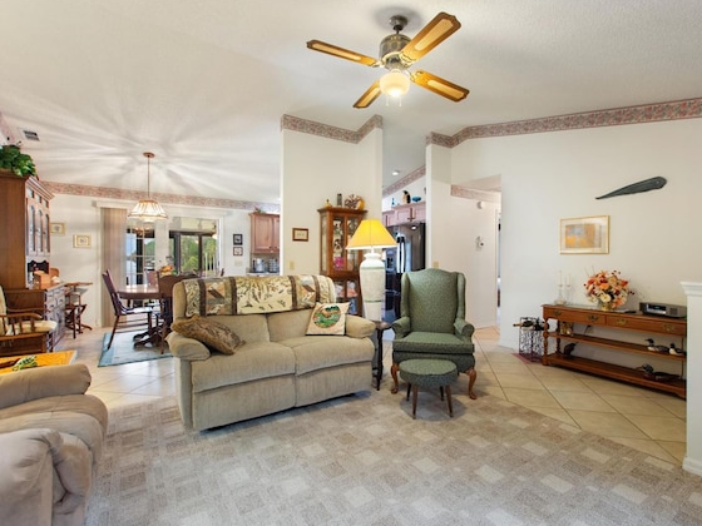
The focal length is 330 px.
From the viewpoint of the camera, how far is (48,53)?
2.73m

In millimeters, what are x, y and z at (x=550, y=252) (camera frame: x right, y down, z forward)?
(2464, -133, 3925)

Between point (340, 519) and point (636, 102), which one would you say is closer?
point (340, 519)

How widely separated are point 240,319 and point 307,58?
229cm

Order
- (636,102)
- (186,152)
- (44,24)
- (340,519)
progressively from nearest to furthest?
(340,519), (44,24), (636,102), (186,152)

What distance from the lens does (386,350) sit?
14.4 ft

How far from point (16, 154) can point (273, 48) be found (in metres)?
3.01

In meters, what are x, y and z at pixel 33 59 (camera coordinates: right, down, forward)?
(-2.53, -1.63, 2.81)

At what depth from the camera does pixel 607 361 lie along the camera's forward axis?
3470mm

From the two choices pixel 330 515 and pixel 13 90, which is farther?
pixel 13 90

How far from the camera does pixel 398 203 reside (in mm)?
6816

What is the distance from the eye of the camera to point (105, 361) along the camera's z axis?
13.3 ft

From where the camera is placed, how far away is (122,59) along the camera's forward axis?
9.20 feet

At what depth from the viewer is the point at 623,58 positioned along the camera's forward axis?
2.45 metres

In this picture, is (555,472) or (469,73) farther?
(469,73)

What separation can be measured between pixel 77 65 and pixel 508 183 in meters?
4.60

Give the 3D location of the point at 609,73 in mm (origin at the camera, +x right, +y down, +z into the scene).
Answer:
(2215, -1623, 2690)

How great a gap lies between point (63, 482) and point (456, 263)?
4822mm

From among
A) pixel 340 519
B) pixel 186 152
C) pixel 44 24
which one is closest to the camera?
pixel 340 519

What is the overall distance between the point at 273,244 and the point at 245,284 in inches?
201

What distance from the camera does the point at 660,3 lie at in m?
1.89

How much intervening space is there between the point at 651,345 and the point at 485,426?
2.10 m

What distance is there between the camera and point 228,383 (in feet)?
7.78
